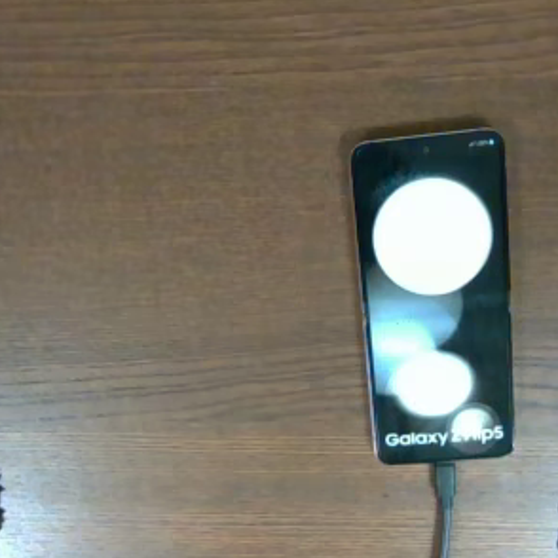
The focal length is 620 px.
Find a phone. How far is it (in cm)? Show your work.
Location: (431, 221)
Edges: (426, 136), (445, 460)
Size in pixels = sqrt((445 - 426)^2 + (460 - 136)^2) = 325 px
Physical size: about 16.3 cm
Depth = focal length * physical size / size in pixels = 620 * 16.3 / 325 = 31.1 cm
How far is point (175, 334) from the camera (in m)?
0.321
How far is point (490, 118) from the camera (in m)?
0.288
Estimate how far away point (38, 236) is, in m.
0.316
